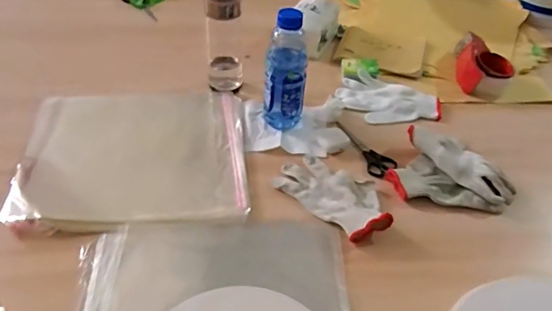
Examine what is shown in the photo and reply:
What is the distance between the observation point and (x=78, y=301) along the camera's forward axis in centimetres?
56.0

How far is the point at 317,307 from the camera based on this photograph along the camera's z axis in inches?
22.58

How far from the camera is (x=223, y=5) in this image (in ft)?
2.59

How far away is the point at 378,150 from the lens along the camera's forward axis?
32.10 inches

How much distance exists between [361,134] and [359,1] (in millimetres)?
490

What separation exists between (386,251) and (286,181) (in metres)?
0.18

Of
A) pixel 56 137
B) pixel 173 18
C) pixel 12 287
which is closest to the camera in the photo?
pixel 12 287

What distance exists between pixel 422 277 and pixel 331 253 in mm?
124

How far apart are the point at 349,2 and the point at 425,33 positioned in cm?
22.5

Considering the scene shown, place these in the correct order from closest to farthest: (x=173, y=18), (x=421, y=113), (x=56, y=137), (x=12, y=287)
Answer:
(x=12, y=287) → (x=56, y=137) → (x=421, y=113) → (x=173, y=18)

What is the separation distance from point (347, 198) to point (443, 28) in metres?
0.57

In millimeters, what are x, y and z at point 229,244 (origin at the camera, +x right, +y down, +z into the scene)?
(-64, 122, 637)

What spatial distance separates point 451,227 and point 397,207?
81 mm

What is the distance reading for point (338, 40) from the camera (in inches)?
41.73

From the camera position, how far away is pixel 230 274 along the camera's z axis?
60.9cm

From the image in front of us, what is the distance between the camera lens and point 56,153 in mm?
745

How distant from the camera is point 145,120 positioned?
802 millimetres

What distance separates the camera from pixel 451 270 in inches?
24.40

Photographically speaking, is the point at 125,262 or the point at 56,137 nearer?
the point at 125,262

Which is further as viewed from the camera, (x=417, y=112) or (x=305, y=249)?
(x=417, y=112)

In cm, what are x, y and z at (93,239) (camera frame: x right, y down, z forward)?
(-24.5, 11.3, 62.4)

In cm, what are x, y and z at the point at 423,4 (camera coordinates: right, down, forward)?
(35.8, -36.6, 114.2)
